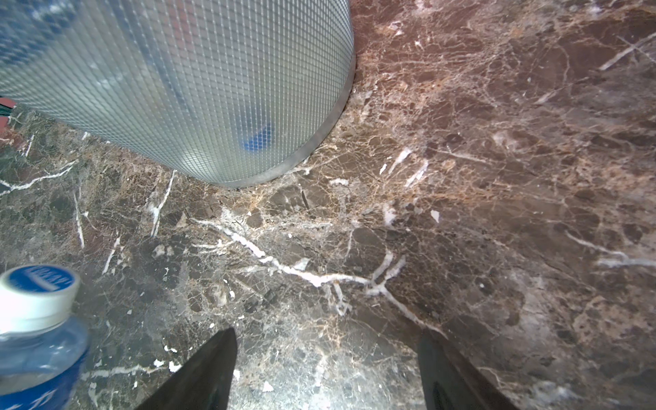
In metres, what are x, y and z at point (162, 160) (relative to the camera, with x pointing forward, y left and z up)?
(0.169, 0.120, 0.035)

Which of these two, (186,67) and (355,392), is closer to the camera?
(186,67)

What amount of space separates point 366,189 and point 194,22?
13.3cm

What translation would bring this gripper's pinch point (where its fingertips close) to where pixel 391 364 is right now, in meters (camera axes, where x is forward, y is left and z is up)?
(0.050, -0.043, -0.039)

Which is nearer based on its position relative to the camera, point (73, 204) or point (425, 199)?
point (425, 199)

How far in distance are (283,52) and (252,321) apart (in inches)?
6.92

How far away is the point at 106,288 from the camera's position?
0.793 feet

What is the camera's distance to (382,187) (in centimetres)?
17.5

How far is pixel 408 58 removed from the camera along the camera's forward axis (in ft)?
0.643

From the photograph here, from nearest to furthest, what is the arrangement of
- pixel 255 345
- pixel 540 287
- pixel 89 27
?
pixel 89 27 < pixel 540 287 < pixel 255 345

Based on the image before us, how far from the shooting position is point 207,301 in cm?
19.8

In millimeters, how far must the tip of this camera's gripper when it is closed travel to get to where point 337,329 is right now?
71

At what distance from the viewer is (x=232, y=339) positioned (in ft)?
0.313

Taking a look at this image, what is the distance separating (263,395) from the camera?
6.48 inches

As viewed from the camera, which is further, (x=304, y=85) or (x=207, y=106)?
(x=304, y=85)

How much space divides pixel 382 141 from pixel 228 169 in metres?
0.124

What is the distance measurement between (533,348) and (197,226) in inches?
10.36

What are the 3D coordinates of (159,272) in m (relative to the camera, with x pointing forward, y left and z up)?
(0.224, 0.161, -0.055)

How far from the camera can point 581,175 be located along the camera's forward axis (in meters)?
0.138

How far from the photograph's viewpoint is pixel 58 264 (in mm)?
277

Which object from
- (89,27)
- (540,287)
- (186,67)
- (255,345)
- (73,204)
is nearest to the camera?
(89,27)

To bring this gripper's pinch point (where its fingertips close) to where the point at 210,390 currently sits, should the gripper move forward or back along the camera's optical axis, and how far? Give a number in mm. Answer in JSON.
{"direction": "back", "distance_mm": 17}

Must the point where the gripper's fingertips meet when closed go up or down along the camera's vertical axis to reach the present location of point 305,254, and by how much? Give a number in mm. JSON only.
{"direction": "up", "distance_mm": 19}

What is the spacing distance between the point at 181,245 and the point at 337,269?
158 mm

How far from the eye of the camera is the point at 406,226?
16.3 cm

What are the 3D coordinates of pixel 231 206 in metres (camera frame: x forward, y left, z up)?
(0.216, 0.087, 0.004)

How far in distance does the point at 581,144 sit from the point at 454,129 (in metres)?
0.071
